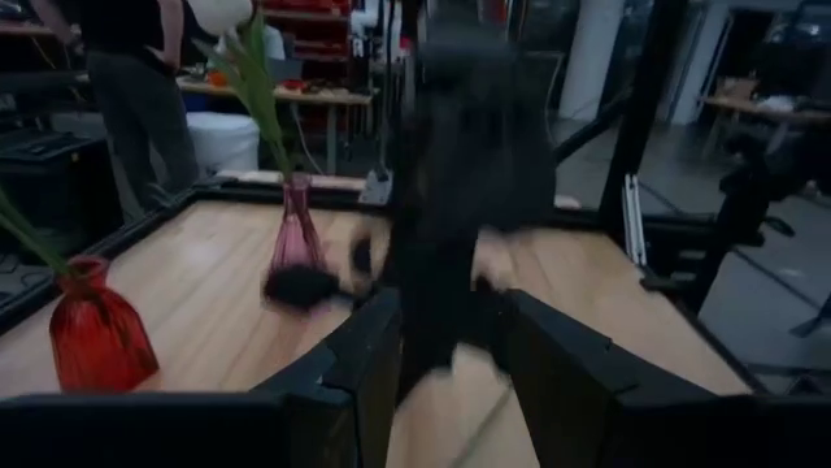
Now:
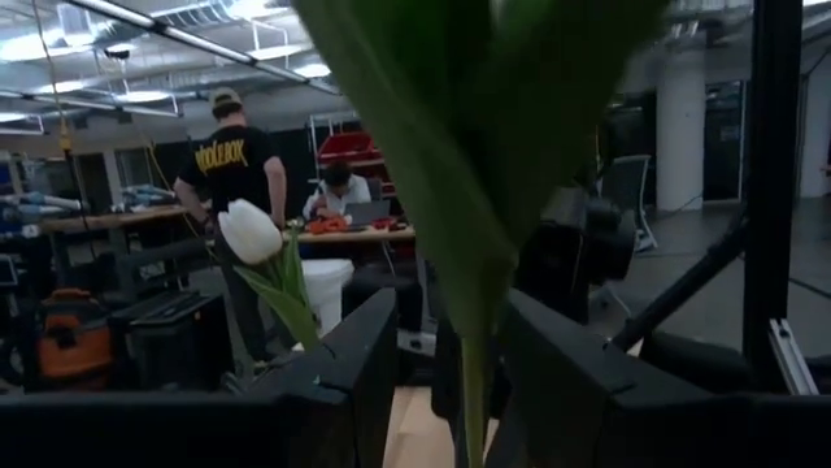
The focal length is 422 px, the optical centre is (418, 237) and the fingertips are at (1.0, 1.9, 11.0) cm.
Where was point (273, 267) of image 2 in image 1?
[239, 36]
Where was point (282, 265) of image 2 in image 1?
[248, 36]
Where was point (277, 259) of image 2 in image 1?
[244, 28]
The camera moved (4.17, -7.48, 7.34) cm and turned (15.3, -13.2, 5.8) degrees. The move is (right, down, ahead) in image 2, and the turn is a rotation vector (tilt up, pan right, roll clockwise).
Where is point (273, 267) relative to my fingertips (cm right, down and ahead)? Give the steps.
Match in image 1: (239, 36)
Lens distortion: small
Without the rotation = (239, 36) rotated by (-15.3, 13.2, -5.8) degrees = (343, 181)
Shift in y = 181 - 267 = -86 px
Pixels from centre = 181 - 237 = -56 px
Depth = (focal length · move down - pixels from centre · move ahead) / shift = (422 · (-7.48) - (-56) · 7.34) / (-86) = (-3156.56 - (-411.04)) / (-86) = -2745.52 / (-86) = 31.9 cm
Right of the camera = (x - centre x) · depth / focal length = (273 - 418) · 31.9 / 422 = -11.0 cm
Down from the camera = (y - centre y) · depth / focal length = (267 - 237) · 31.9 / 422 = 2.3 cm
Offset = (right, down, depth) - fingertips = (-11.0, 2.3, 31.9) - (1.0, 1.9, 11.0) = (-12.0, 0.4, 20.9) cm
Between the fingers? no
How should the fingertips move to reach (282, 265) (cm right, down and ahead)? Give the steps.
Match in image 1: (248, 36)
Lens distortion: small
Without the rotation = (248, 36) rotated by (-15.3, 13.2, -5.8) degrees = (351, 180)
Shift in y = 180 - 265 = -85 px
Pixels from centre = 180 - 237 = -57 px
Depth = (focal length · move down - pixels from centre · move ahead) / shift = (422 · (-7.48) - (-57) · 7.34) / (-85) = (-3156.56 - (-418.38)) / (-85) = -2738.18 / (-85) = 32.2 cm
Right of the camera = (x - centre x) · depth / focal length = (282 - 418) · 32.2 / 422 = -10.4 cm
Down from the camera = (y - centre y) · depth / focal length = (265 - 237) · 32.2 / 422 = 2.1 cm
Offset = (right, down, depth) - fingertips = (-10.4, 2.1, 32.2) - (1.0, 1.9, 11.0) = (-11.4, 0.2, 21.2) cm
Between the fingers? no
